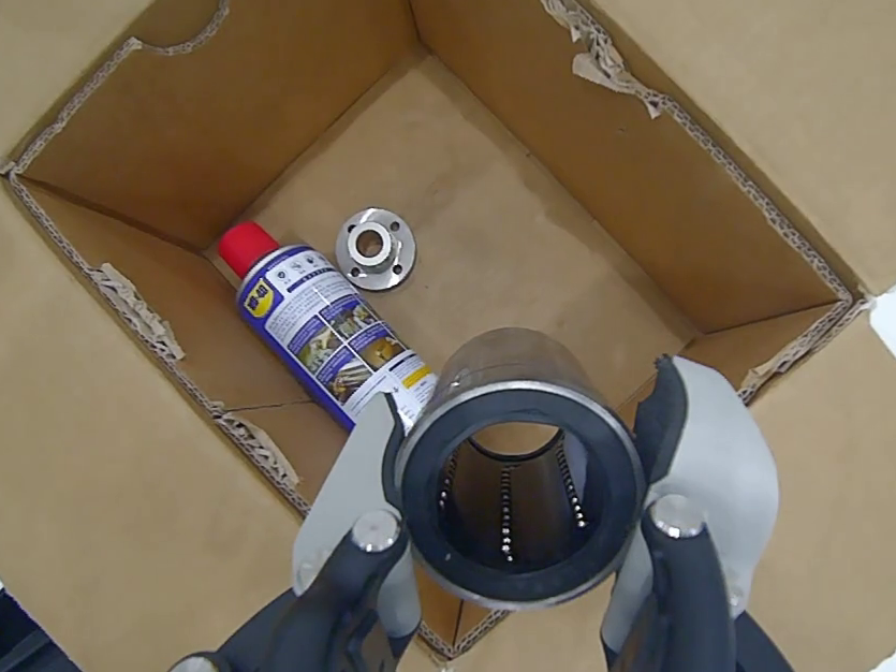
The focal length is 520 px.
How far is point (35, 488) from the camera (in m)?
0.215
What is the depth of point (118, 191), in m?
0.271
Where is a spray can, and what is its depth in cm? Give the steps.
Position in the image: (297, 301)
Edge pixels: (284, 360), (356, 293)
Apparent span = √((356 - 284)² + (360 - 293)²) = 98 px
Actual span ≈ 6.0 cm
Depth = focal length × actual span / apparent span = 520 × 6.0 / 98 = 31.8 cm
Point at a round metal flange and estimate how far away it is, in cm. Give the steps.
Position in the image: (373, 249)
Edge pixels: (376, 207), (376, 290)
Apparent span = 290 - 207 = 83 px
Actual span ≈ 5.7 cm
Depth = focal length × actual span / apparent span = 520 × 5.7 / 83 = 35.7 cm
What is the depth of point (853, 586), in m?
0.208
